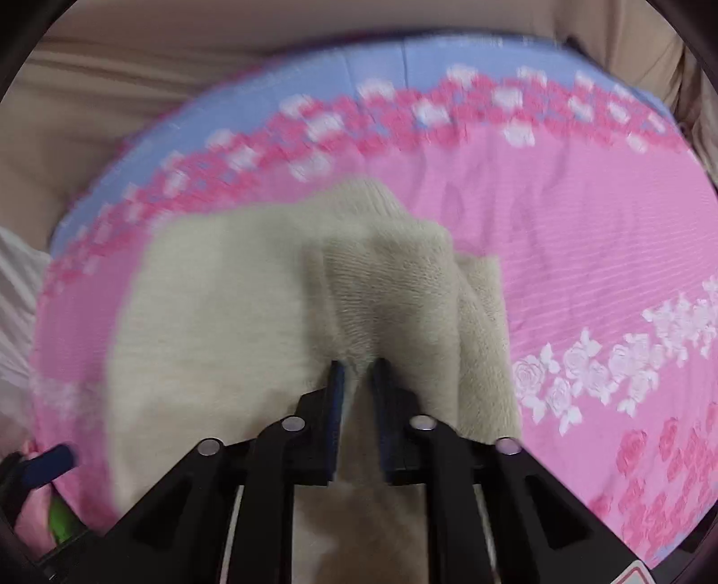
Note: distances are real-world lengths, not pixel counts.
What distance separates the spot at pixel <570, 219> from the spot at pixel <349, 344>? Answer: 17.5cm.
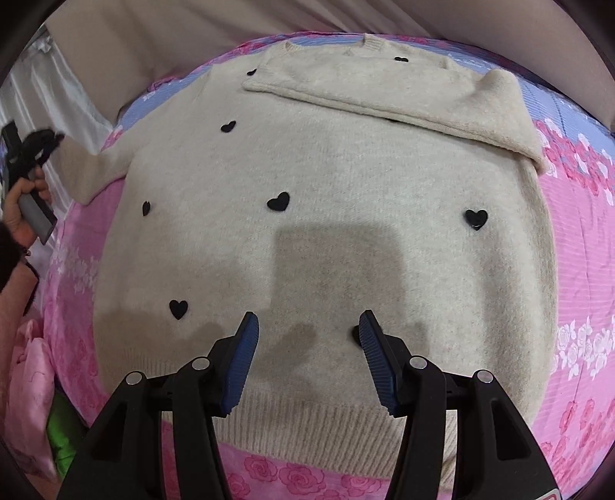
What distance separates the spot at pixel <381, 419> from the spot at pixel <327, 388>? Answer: 4.5cm.
